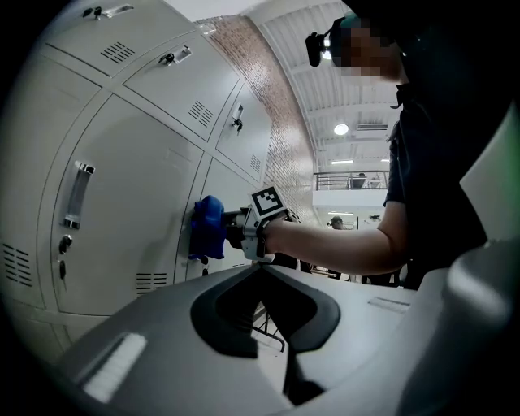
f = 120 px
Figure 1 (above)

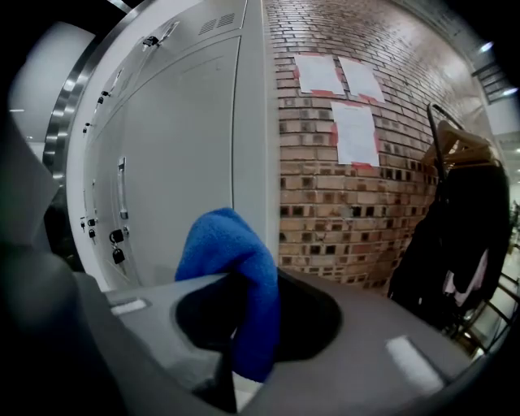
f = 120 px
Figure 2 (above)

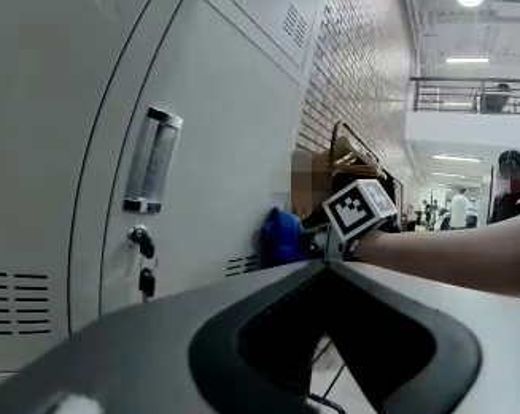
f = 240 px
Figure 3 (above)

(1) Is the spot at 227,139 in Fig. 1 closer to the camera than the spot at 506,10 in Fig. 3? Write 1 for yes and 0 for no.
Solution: 1
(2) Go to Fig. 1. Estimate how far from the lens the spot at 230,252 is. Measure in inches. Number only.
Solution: 15.2
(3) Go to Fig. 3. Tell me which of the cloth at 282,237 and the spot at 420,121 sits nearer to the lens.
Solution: cloth at 282,237
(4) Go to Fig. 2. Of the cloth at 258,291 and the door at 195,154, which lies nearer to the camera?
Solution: cloth
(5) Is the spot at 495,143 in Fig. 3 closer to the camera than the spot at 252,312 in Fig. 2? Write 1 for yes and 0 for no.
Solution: 0
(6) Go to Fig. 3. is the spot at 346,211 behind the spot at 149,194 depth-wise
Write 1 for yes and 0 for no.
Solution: 1
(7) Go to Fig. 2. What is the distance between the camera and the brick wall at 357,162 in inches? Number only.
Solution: 16.8
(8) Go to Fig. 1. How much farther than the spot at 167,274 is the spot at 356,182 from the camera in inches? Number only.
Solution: 153.4
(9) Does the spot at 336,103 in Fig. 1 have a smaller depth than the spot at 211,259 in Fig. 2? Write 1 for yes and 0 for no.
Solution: 0
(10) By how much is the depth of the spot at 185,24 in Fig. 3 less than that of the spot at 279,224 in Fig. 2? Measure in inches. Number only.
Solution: 12.2
